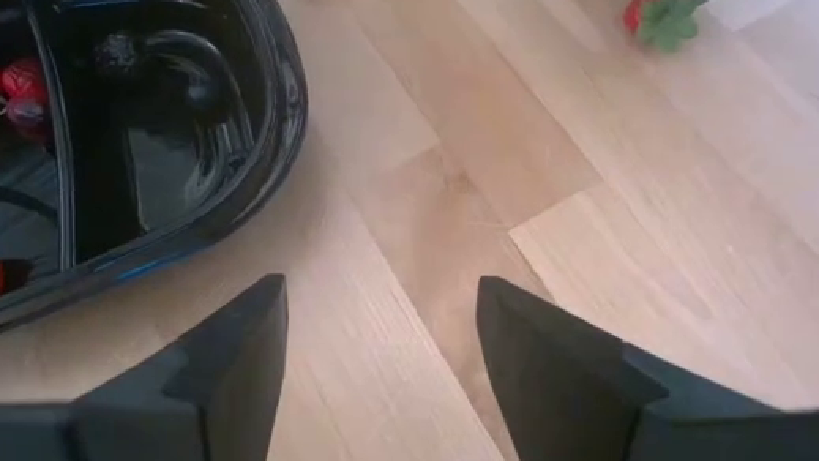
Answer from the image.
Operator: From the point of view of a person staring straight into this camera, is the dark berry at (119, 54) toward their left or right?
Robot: right
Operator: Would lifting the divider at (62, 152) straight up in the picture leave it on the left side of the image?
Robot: yes
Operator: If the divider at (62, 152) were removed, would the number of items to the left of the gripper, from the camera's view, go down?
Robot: yes
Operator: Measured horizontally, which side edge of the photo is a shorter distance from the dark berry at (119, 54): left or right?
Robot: left
